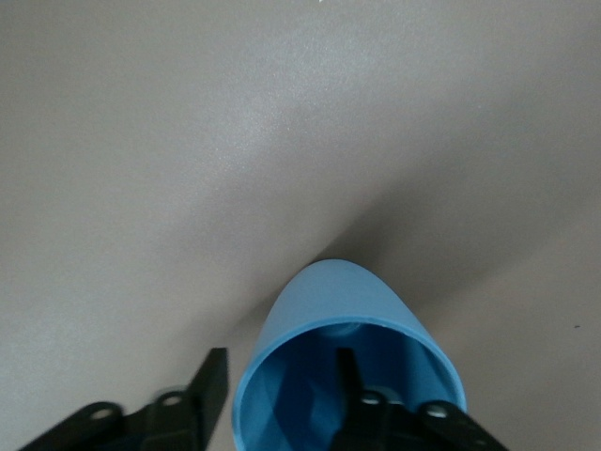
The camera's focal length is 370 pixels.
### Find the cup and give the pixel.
(329, 305)

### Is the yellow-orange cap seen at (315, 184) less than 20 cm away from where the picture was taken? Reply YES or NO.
The camera can't see the yellow-orange cap from here.

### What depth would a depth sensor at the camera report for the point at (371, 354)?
21.5 cm

